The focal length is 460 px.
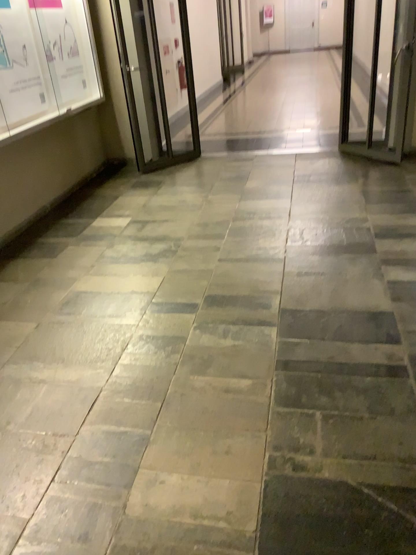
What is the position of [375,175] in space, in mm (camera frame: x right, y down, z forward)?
(1584, -905, 4348)

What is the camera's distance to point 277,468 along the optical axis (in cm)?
163

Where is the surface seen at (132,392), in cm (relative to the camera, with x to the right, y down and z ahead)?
(-33, 54, 205)

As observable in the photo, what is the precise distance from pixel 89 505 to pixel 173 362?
0.77 metres

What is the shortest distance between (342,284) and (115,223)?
204 centimetres

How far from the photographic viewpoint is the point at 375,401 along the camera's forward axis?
1862 millimetres

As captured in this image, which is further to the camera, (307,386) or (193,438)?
(307,386)

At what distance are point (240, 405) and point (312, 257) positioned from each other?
1379 mm

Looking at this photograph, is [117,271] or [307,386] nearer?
[307,386]

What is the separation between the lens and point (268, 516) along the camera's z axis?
4.85ft

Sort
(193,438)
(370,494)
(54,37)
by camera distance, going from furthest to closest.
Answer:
(54,37) > (193,438) > (370,494)

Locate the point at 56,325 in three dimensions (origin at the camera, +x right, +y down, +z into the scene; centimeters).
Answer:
(-85, 30, 260)

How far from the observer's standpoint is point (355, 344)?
86.1 inches

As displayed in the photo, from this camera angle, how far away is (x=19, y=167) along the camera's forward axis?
381 centimetres

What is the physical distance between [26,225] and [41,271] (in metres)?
0.84

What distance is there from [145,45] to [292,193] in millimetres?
2211

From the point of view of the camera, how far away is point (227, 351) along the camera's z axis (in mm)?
2248

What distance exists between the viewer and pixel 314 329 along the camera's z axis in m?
2.33

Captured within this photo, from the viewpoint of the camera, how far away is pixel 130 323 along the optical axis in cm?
255

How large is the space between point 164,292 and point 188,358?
0.66 meters

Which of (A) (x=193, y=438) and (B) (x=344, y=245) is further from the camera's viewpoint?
(B) (x=344, y=245)

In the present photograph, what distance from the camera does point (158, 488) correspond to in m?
1.61

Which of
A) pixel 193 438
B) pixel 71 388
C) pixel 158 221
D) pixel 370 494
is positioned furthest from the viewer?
pixel 158 221
